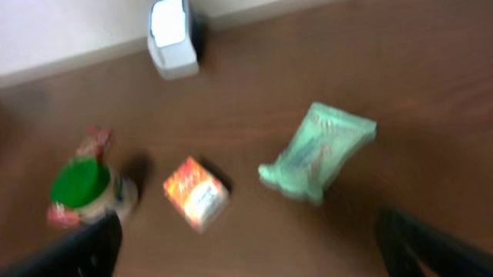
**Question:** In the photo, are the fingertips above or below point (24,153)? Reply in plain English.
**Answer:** In the photo, the fingertips are below point (24,153).

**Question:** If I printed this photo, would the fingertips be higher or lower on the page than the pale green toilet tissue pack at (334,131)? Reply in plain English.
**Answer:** In the photo, the fingertips appear lower than the pale green toilet tissue pack at (334,131).

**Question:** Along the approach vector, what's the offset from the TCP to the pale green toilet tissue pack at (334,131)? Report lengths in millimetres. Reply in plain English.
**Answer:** Approximately 215 mm.

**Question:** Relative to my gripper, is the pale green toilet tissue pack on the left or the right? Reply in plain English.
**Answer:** My answer: right.

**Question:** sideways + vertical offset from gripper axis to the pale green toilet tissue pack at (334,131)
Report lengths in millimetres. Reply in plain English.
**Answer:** It's 111 mm to the right and 52 mm down in the gripper's frame.

